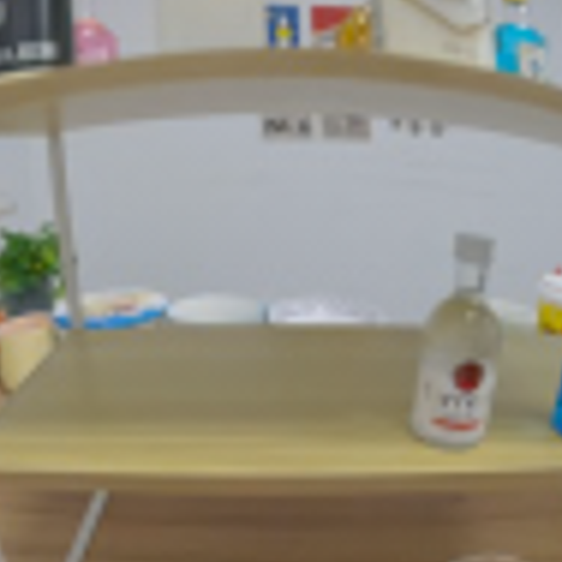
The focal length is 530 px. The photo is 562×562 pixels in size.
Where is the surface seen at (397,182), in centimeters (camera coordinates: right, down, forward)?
(45.6, -40.0, 199.5)

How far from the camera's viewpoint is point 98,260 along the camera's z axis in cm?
202.6

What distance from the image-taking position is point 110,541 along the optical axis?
367 millimetres

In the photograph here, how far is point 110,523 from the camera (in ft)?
1.271

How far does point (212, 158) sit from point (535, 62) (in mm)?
1751

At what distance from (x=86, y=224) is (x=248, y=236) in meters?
0.640

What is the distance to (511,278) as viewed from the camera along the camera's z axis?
209.5 cm

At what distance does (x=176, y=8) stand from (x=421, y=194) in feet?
6.342

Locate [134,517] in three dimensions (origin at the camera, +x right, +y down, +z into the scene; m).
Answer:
(-0.123, 0.198, 0.397)

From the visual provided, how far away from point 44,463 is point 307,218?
6.070 feet

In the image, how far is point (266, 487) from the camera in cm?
21.3

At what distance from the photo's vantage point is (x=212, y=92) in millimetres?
211

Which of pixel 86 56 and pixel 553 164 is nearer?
pixel 86 56

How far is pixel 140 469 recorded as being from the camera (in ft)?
0.698

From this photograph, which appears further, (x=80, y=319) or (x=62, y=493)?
(x=62, y=493)

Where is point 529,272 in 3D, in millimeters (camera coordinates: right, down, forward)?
(1070, -93, 2089)

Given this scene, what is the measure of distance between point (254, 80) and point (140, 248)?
192.4cm

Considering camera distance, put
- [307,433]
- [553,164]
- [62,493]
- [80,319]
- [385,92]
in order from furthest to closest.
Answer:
[553,164] > [62,493] > [80,319] > [307,433] > [385,92]

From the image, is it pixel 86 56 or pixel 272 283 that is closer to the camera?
pixel 86 56

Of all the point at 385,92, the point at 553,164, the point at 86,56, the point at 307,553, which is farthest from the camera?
the point at 553,164

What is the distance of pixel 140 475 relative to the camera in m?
0.210

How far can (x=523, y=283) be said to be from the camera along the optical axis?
2.104m

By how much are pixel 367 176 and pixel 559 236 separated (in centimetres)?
89.1
